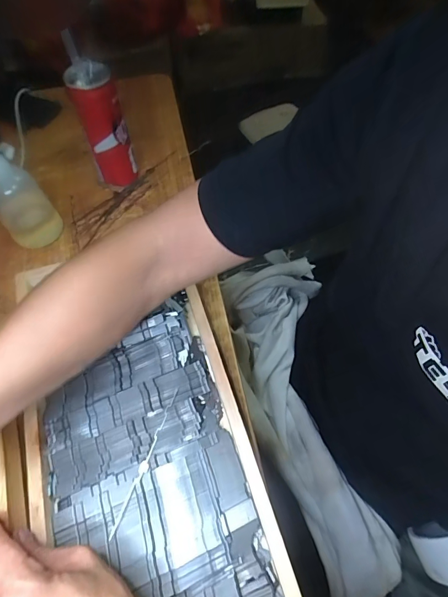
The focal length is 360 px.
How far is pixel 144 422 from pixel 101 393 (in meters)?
0.055

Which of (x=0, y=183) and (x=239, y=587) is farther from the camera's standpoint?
(x=0, y=183)

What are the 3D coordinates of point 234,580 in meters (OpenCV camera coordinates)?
(0.009, 0.226, 0.291)

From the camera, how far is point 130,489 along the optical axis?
0.326 metres

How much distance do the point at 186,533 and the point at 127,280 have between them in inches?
8.67

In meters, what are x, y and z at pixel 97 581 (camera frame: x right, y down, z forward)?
(-0.083, 0.186, 0.238)

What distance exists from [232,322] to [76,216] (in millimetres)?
289

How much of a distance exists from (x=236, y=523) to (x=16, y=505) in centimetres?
18.0

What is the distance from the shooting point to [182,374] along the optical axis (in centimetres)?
37.5

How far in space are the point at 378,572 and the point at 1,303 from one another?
588mm

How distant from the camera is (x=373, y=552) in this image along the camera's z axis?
1.531ft

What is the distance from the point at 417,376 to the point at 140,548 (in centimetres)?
27.0

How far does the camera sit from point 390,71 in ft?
0.678

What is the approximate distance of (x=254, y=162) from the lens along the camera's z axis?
0.877ft

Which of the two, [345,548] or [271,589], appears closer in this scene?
[271,589]

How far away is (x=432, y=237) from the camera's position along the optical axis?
0.780 ft

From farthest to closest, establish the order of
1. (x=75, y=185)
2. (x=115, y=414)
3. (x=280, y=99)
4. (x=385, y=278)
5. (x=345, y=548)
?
(x=280, y=99) → (x=75, y=185) → (x=345, y=548) → (x=115, y=414) → (x=385, y=278)

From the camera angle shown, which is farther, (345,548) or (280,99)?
(280,99)

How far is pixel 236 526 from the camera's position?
0.310m

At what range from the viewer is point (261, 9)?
60.61 inches

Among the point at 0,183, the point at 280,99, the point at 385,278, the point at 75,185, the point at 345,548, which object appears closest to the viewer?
the point at 385,278

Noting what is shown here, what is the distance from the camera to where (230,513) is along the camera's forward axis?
1.035ft

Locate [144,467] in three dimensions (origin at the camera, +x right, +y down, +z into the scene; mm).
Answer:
(-73, 155, 334)
